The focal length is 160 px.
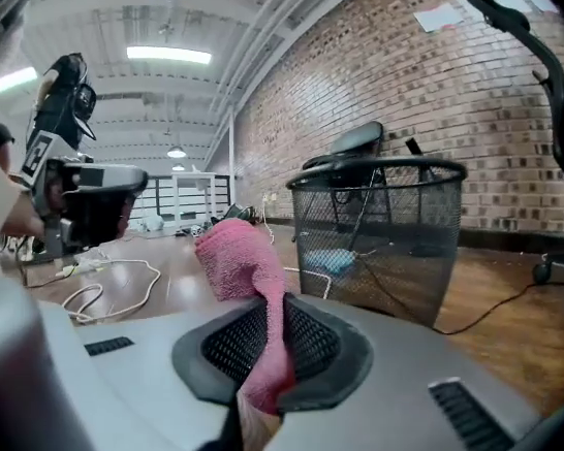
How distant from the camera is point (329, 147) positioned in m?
1.229

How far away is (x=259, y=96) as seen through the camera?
2.056 metres

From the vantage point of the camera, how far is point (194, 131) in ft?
12.451

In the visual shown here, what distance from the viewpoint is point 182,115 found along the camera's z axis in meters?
3.134

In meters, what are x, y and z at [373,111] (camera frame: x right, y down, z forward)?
(0.650, -0.787, 0.846)

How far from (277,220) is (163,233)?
1.411m

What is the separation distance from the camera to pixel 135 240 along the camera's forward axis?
110.0 cm

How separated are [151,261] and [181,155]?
4.232m

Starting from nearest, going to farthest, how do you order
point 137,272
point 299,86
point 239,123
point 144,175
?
point 144,175 < point 137,272 < point 299,86 < point 239,123

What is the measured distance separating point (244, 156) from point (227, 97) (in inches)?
54.82

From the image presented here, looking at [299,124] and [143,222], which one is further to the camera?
[143,222]

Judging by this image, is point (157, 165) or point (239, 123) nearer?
point (239, 123)

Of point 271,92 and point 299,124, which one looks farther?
point 271,92

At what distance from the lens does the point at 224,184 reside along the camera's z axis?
10.615ft

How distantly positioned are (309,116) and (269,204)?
123.3cm

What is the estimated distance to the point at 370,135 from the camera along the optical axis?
2.620 ft

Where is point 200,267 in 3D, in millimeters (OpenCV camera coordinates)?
(-343, 183, 608)

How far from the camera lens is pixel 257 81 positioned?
2.044 meters

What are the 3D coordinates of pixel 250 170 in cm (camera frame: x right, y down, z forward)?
(-54.6, -95.1, 256.7)

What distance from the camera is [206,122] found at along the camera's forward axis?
3771 mm

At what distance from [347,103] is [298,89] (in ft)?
2.483

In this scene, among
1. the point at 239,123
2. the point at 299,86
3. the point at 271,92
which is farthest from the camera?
the point at 239,123

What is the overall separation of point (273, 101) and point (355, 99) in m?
1.337
